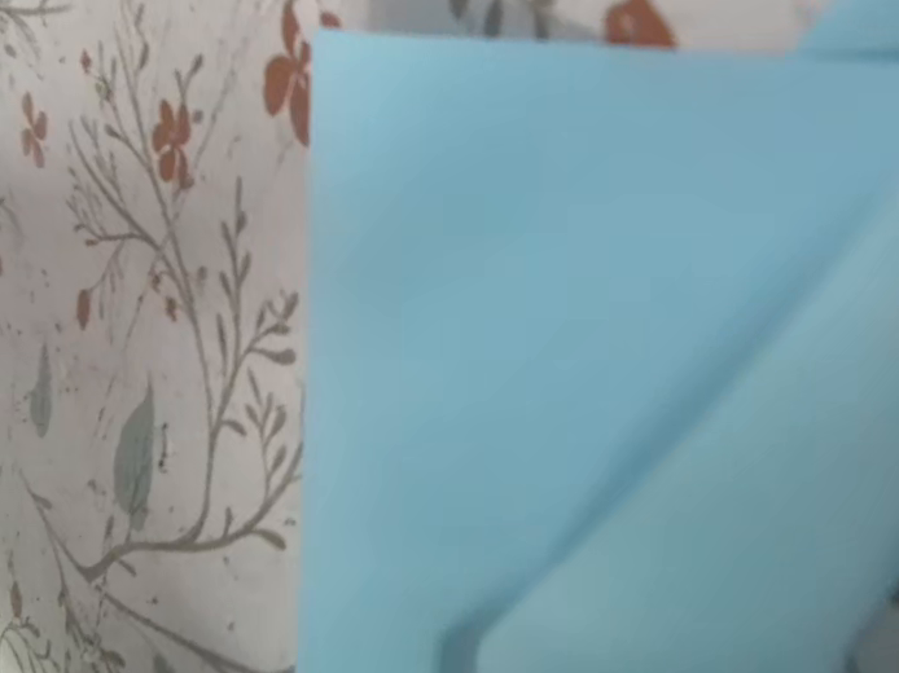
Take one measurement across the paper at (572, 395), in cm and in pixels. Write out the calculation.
Physical size ≈ 6.8 cm
Opposite edges: (312, 220), (880, 603)
Size in pixels = sqrt((880 - 312)^2 + (603 - 220)^2) = 685 px
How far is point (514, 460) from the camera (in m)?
0.088
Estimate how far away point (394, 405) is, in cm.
9.9
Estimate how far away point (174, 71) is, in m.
0.129
